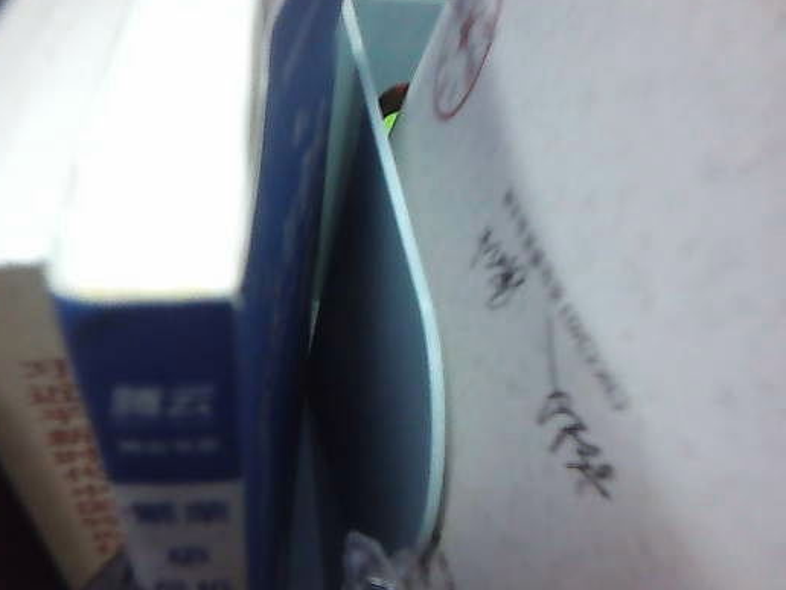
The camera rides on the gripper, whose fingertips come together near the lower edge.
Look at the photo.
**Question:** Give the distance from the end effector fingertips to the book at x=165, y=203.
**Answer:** The gap is 5.3 centimetres.

